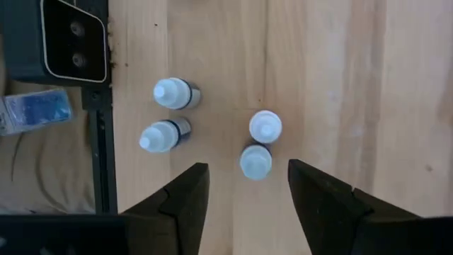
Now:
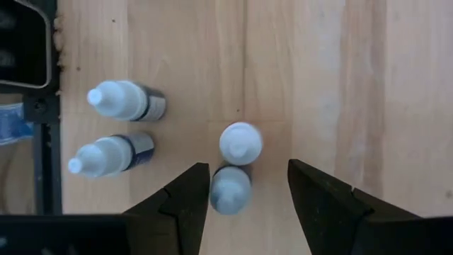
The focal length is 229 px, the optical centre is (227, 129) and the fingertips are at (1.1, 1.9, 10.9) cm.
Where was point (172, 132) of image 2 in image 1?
[205, 118]
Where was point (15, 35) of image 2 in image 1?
[85, 41]
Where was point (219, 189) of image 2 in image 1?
[248, 161]
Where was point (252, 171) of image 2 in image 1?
[273, 148]
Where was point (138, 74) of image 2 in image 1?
[176, 69]
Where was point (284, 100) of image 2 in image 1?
[298, 91]
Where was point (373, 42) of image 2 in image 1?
[373, 43]
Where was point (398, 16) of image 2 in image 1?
[393, 22]
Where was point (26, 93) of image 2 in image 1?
[85, 86]
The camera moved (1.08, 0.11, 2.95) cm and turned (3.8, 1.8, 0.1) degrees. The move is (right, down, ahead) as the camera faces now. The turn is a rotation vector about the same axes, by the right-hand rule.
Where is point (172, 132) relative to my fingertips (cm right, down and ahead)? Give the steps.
In image 1: (205, 118)
Lens distortion: small
Corrected for the turn = (205, 118) rotated by (-3.8, -1.8, -0.1) degrees = (198, 133)
Shift in x = 198 - 172 = 26 px
Pixels from centre = 198 - 227 = -29 px
Depth = (focal length · move right - pixels from centre · move ahead) / shift = (229 · 1.08 - (-29) · 2.95) / 26 = (247.32 - (-85.55)) / 26 = 332.87 / 26 = 12.8 cm
Right of the camera = (x - centre x) · depth / focal length = (172 - 227) · 12.8 / 229 = -3.1 cm
Down from the camera = (y - centre y) · depth / focal length = (132 - 129) · 12.8 / 229 = 0.2 cm
From the fingertips = (right, down, depth) - fingertips = (-3.1, 0.2, 12.8) - (1.1, 1.9, 10.9) = (-4.2, -1.7, 1.9) cm
Between the fingers? no
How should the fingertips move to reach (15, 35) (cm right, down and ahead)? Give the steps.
In image 1: (85, 41)
Lens distortion: small
Corrected for the turn = (85, 41) rotated by (-3.8, -1.8, -0.1) degrees = (78, 57)
Shift in x = 78 - 15 = 63 px
Pixels from centre = 78 - 227 = -149 px
Depth = (focal length · move right - pixels from centre · move ahead) / shift = (229 · 1.08 - (-149) · 2.95) / 63 = (247.32 - (-439.55)) / 63 = 686.87 / 63 = 10.9 cm
Right of the camera = (x - centre x) · depth / focal length = (15 - 227) · 10.9 / 229 = -10.1 cm
Down from the camera = (y - centre y) · depth / focal length = (35 - 129) · 10.9 / 229 = -4.5 cm
From the fingertips = (right, down, depth) - fingertips = (-10.1, -4.5, 10.9) - (1.1, 1.9, 10.9) = (-11.2, -6.4, 0.0) cm
Between the fingers? no
